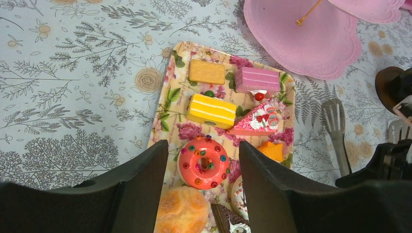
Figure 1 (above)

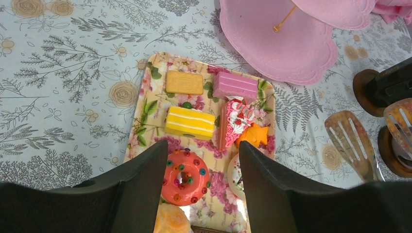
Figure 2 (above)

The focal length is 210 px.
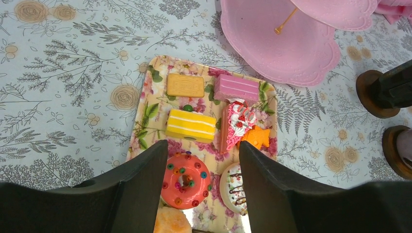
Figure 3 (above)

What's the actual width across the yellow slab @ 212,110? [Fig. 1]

0.039 metres

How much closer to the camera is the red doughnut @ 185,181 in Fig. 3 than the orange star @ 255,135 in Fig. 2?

0.060 metres

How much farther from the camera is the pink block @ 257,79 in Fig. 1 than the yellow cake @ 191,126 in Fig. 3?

0.043 metres

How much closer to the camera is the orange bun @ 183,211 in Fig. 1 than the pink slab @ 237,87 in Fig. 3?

0.079 metres

